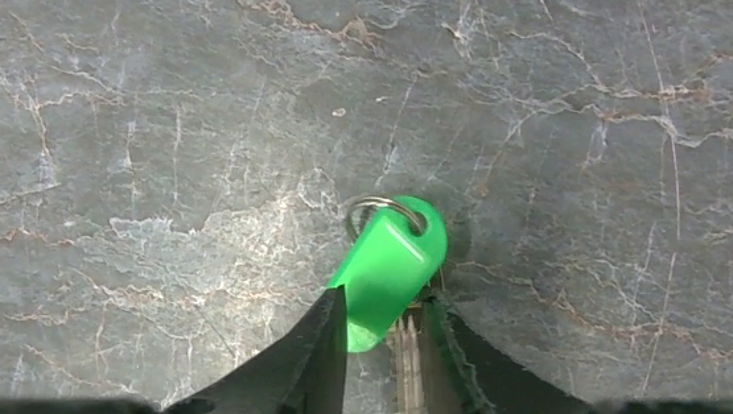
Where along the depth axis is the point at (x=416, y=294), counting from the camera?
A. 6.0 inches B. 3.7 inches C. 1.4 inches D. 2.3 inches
A
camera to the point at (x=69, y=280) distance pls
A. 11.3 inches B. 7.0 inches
B
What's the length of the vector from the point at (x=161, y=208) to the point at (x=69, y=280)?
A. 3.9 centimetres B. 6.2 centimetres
A
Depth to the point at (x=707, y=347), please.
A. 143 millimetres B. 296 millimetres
A
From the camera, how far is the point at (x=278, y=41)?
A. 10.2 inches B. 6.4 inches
B
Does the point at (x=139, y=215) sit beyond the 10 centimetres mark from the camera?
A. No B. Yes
B
